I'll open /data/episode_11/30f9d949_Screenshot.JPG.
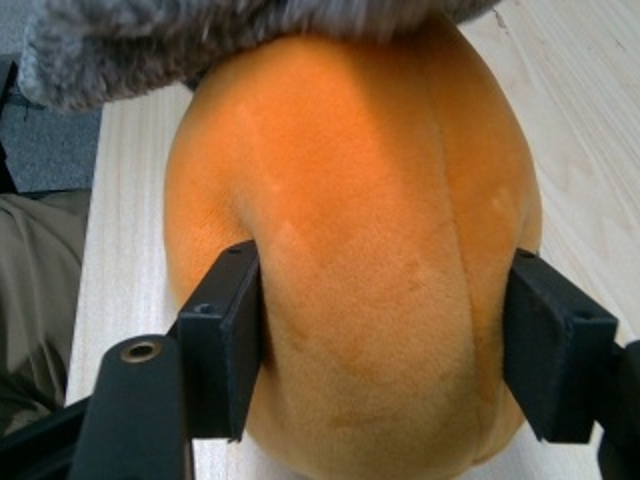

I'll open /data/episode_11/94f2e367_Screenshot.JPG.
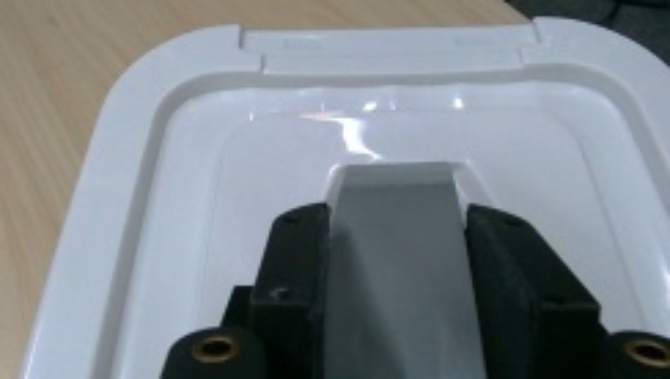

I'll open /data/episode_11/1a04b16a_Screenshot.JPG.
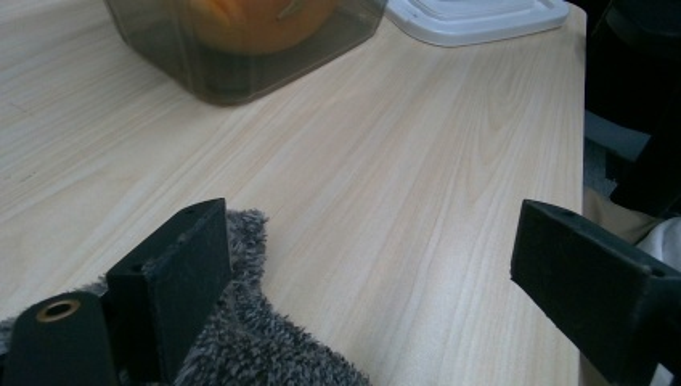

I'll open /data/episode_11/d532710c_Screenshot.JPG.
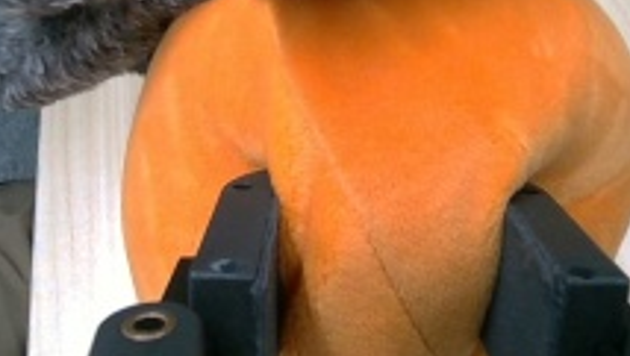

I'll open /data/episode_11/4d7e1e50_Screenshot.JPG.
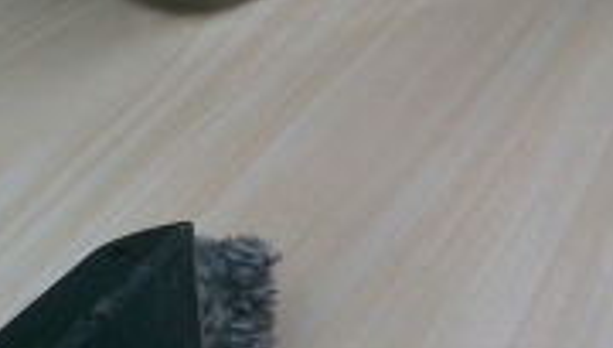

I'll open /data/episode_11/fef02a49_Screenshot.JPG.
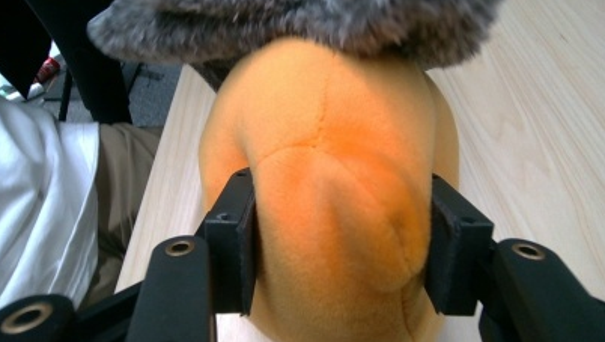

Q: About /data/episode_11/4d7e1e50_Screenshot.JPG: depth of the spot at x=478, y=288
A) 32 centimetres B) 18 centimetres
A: B) 18 centimetres
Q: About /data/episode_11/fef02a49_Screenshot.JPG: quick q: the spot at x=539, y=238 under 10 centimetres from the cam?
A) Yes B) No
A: B) No
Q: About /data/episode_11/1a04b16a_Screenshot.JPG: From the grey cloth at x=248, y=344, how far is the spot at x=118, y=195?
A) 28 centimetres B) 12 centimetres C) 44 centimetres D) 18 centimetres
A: B) 12 centimetres
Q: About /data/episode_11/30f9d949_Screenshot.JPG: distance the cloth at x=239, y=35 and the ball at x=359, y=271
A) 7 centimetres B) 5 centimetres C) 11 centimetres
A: B) 5 centimetres
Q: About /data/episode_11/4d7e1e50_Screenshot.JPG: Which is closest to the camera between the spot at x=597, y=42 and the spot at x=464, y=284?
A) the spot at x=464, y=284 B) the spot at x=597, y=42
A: A) the spot at x=464, y=284
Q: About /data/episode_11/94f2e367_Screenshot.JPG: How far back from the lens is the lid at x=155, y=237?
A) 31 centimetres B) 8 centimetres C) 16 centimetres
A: C) 16 centimetres
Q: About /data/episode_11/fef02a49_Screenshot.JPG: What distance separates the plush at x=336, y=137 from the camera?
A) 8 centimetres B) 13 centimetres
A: A) 8 centimetres
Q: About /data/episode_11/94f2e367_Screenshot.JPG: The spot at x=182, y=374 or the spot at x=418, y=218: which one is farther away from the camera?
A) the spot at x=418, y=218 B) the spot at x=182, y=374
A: A) the spot at x=418, y=218
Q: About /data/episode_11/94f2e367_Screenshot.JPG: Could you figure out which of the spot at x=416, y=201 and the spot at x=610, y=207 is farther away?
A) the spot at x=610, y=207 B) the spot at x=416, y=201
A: A) the spot at x=610, y=207
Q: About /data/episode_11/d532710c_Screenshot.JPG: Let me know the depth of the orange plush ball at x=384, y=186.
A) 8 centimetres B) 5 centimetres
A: A) 8 centimetres
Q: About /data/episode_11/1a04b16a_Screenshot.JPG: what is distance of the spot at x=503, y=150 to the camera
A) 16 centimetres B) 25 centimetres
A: B) 25 centimetres
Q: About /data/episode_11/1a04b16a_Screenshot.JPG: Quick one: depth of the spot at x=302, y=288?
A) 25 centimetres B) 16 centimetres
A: B) 16 centimetres
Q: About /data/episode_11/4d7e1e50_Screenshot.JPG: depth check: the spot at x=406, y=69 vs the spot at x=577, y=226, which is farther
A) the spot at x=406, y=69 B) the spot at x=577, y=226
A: A) the spot at x=406, y=69
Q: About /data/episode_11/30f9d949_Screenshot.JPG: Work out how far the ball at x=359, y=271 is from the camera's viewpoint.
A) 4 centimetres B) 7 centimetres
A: B) 7 centimetres
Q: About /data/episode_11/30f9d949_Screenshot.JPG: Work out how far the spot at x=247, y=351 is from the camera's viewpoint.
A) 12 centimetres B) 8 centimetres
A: B) 8 centimetres
